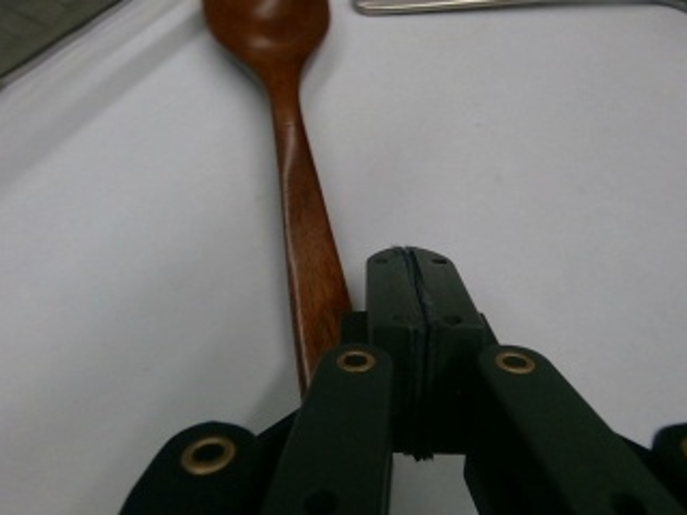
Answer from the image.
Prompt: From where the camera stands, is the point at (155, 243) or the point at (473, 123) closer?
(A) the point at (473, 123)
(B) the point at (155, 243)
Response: B

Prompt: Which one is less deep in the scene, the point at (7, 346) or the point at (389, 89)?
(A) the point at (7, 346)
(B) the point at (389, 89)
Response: A

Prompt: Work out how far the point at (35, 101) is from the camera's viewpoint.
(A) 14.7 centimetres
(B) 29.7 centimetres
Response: A

